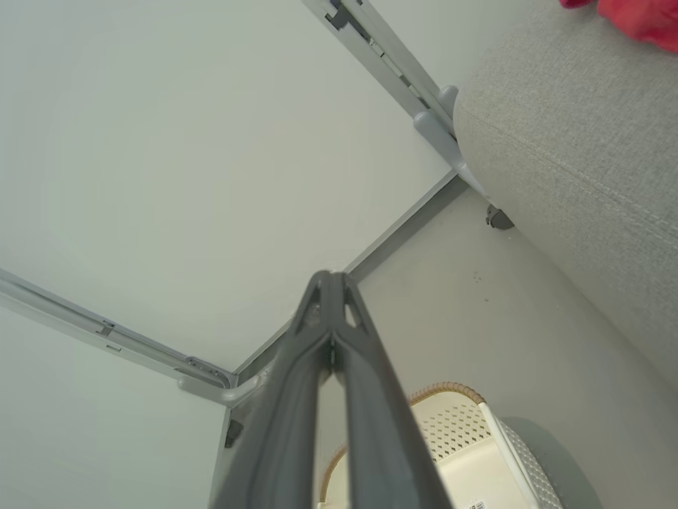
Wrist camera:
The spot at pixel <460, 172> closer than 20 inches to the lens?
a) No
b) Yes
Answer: a
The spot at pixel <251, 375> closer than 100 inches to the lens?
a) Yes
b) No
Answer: a
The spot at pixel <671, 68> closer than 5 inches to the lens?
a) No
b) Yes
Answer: a
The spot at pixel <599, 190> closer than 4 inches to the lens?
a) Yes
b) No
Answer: b
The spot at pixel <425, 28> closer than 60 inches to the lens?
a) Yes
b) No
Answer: a
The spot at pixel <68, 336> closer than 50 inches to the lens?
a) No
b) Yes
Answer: b
